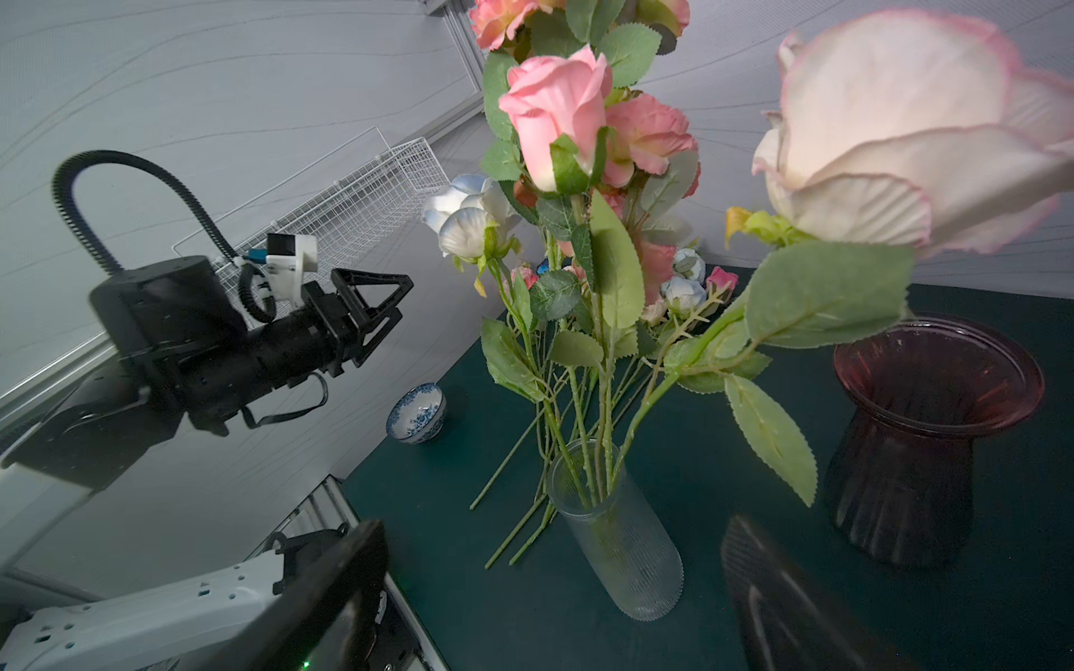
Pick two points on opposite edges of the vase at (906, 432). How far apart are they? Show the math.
Actual size ≈ 21.8 cm
Edges: (850, 541), (965, 321)
Apparent size = √((965 - 850)² + (541 - 321)²) = 248 px
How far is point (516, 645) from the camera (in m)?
0.423
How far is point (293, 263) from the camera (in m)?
0.341
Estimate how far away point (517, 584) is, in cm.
46.9
